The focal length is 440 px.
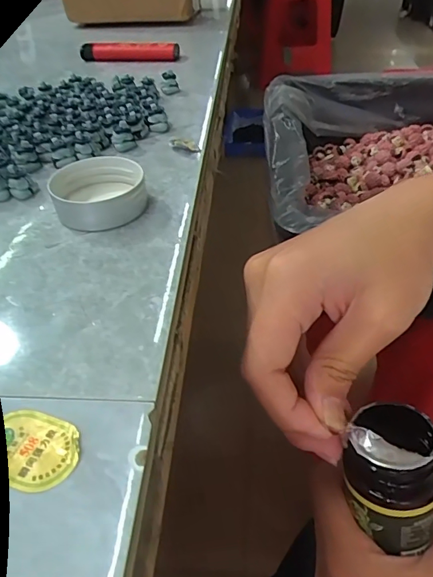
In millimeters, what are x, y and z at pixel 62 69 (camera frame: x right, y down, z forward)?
(-119, -169, 342)

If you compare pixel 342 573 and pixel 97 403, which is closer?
pixel 97 403

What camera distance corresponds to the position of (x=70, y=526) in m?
0.099

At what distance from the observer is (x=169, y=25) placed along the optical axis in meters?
0.422

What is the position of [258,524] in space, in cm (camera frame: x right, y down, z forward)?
(7.6, 43.0, 80.8)

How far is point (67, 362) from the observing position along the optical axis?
0.434 feet

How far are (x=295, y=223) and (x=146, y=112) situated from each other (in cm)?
19.0

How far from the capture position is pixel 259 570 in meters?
0.776

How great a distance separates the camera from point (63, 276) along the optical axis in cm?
16.2

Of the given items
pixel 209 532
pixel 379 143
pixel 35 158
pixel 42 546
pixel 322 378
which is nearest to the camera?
pixel 42 546

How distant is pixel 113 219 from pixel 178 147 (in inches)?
2.95

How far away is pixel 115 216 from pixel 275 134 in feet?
1.314

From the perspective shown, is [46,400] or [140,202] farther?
[140,202]

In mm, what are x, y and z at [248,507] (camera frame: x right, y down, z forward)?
(58, 402, 815)

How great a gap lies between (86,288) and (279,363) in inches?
3.00

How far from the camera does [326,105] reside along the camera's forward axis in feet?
2.228

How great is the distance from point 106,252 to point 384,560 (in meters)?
0.174

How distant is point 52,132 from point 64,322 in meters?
0.138

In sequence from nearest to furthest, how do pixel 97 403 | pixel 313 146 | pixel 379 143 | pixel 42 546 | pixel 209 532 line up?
pixel 42 546 → pixel 97 403 → pixel 379 143 → pixel 313 146 → pixel 209 532

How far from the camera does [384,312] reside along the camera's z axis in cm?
17.0

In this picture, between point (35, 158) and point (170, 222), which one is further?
point (35, 158)

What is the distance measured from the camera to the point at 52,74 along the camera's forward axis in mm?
340

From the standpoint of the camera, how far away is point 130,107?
0.246 m
